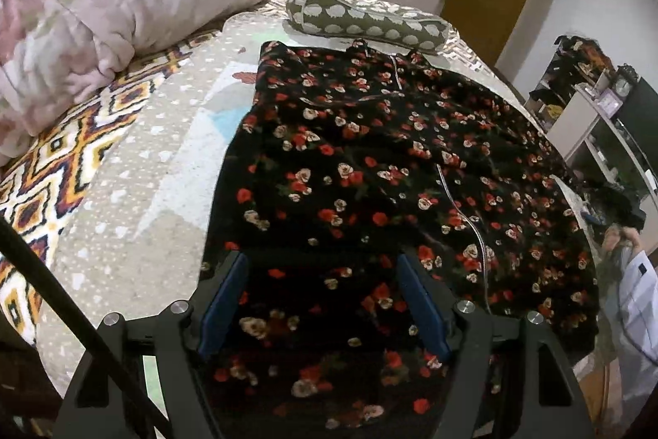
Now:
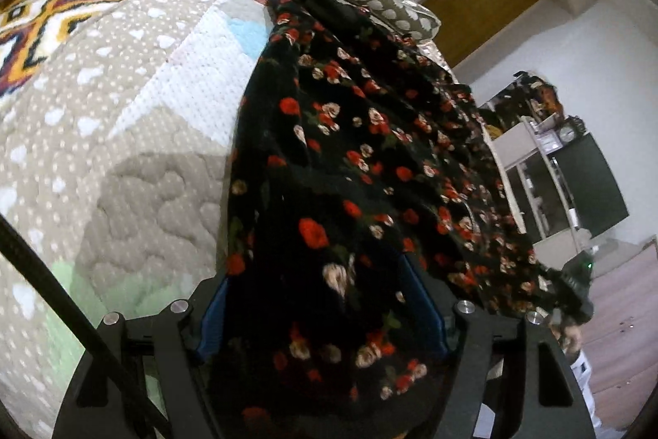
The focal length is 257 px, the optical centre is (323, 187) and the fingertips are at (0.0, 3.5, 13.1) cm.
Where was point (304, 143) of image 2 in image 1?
[257, 223]
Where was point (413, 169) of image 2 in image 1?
[388, 213]
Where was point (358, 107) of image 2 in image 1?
[329, 164]
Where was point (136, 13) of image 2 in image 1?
[142, 135]
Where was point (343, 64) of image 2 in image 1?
[313, 124]
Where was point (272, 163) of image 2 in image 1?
[227, 248]
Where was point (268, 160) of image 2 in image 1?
[224, 246]
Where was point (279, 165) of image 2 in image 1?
[232, 250]
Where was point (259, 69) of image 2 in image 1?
[223, 167]
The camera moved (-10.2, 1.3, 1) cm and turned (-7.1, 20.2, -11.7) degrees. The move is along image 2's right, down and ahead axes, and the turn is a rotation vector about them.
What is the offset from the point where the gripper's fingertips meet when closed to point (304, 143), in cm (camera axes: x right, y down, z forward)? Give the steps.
In image 1: (257, 223)
Lens distortion: small
With the camera's turn undone = (257, 223) rotated by (7.1, -20.2, 11.7) degrees = (143, 167)
Disparity in x = 143 - 304 = -161 px
Pixels from centre = 143 - 323 = -180 px
Depth = (focal length · move right - pixels from centre · move ahead) / disparity = (257 · (-10.2) - (-180) · 1) / (-161) = (-2621.4 - (-180)) / (-161) = -2441.4 / (-161) = 15.2 cm
Right of the camera = (x - centre x) · depth / focal length = (304 - 323) · 15.2 / 257 = -1.1 cm
Down from the camera = (y - centre y) · depth / focal length = (143 - 187) · 15.2 / 257 = -2.6 cm
From the fingertips = (right, down, depth) - fingertips = (-1.1, -2.6, 15.2) - (0.0, 3.5, 13.1) = (-1.1, -6.1, 2.1) cm
Would the fingertips close on that exact spot? no
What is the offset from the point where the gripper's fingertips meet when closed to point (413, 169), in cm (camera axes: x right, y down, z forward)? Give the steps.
In image 1: (388, 213)
Lens distortion: small
With the camera's turn undone = (388, 213) rotated by (7.1, -20.2, 11.7) degrees = (293, 184)
Disparity in x = 293 - 413 = -120 px
Pixels from centre = 293 - 323 = -30 px
Depth = (focal length · move right - pixels from centre · move ahead) / disparity = (257 · (-10.2) - (-30) · 1) / (-120) = (-2621.4 - (-30)) / (-120) = -2591.4 / (-120) = 21.6 cm
Right of the camera ≈ 7.9 cm
Down from the camera ≈ -1.6 cm
From the fingertips = (right, down, depth) - fingertips = (7.9, -1.6, 21.6) - (0.0, 3.5, 13.1) = (7.9, -5.1, 8.5) cm
Would the fingertips close on that exact spot? no
